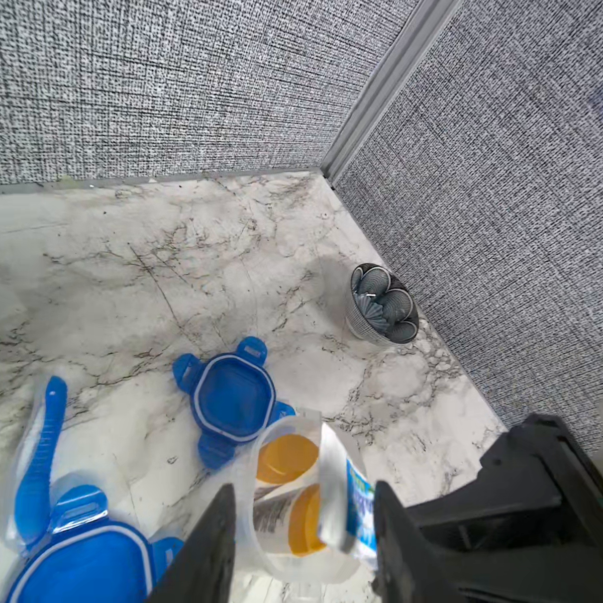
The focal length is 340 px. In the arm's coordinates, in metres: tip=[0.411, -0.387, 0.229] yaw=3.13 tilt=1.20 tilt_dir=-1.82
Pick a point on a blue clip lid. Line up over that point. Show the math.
Blue clip lid: pixel (228, 384)
Where the gripper would land: (147, 550)
Error right in the picture ≈ 0.044 m
Error up in the picture ≈ 0.128 m
Picture right, in the arm's axes = (cos(yaw), sin(yaw)) = (cos(3.13), sin(3.13)) = (-1.000, 0.012)
Picture up, in the arm's axes = (-sin(yaw), cos(yaw)) = (-0.012, -1.000)
Move = error right × picture right + error up × picture up = 0.044 × (-1.000, 0.012) + 0.128 × (-0.012, -1.000) = (-0.046, -0.127) m
Target = tip + move = (0.411, -0.387) + (-0.046, -0.127) = (0.365, -0.514) m
Length of the move = √((-0.046)² + (-0.127)²) = 0.135 m
Lined up before moving (within 0.02 m)? 0.135 ≥ 0.02, so no
